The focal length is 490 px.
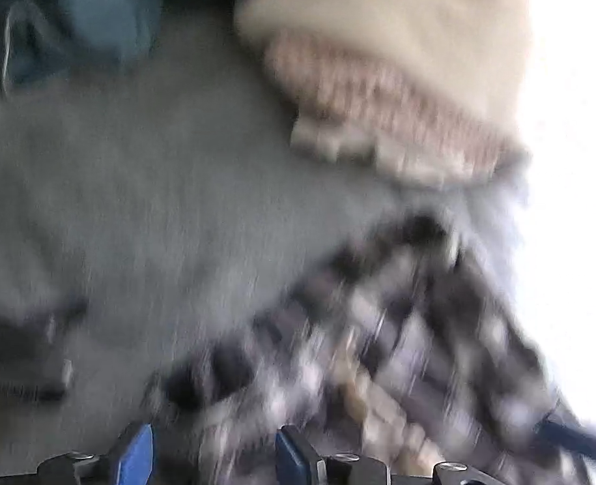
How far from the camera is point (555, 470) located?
301 mm

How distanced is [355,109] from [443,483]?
1.131ft

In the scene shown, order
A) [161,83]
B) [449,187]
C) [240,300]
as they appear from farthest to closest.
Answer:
1. [449,187]
2. [161,83]
3. [240,300]

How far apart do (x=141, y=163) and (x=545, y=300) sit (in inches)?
15.86

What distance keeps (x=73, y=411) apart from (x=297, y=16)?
370 millimetres

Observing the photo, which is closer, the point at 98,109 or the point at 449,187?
the point at 98,109

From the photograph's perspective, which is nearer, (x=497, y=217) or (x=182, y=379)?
(x=182, y=379)

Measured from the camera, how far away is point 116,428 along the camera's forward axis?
0.212 m

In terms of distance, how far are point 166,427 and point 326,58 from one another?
1.053 feet

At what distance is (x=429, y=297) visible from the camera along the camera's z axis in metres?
0.329

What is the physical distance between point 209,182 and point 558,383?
349 millimetres

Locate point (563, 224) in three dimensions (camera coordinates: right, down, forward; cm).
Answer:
(35.3, -3.9, 58.9)

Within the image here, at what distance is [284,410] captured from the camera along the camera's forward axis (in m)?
0.238

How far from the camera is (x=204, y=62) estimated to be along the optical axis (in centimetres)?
41.6

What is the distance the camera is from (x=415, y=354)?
0.992 feet

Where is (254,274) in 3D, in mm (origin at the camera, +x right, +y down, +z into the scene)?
(-27, 20, 307)

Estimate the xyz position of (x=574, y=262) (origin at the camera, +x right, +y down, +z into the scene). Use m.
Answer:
(0.343, 0.008, 0.544)

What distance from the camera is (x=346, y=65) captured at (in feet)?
1.298

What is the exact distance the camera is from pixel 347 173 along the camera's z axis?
0.417 meters

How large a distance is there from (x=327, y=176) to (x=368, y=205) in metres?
0.042

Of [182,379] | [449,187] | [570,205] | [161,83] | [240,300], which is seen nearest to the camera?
[182,379]

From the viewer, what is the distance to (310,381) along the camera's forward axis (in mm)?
256

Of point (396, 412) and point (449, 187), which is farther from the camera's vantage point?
point (449, 187)
